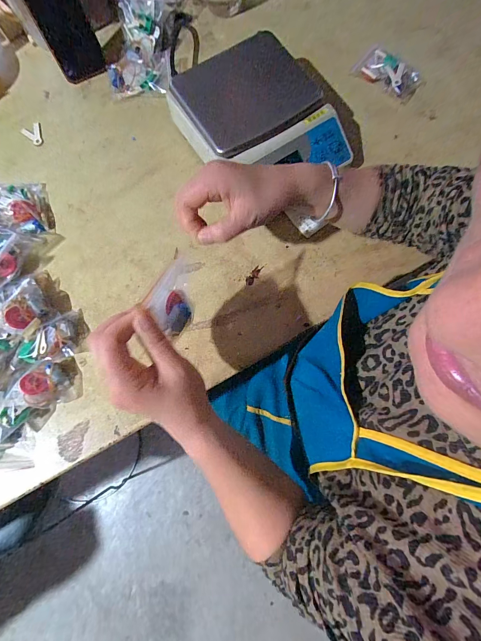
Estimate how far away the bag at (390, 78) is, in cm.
52.3
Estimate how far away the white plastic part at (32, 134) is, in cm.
50.8
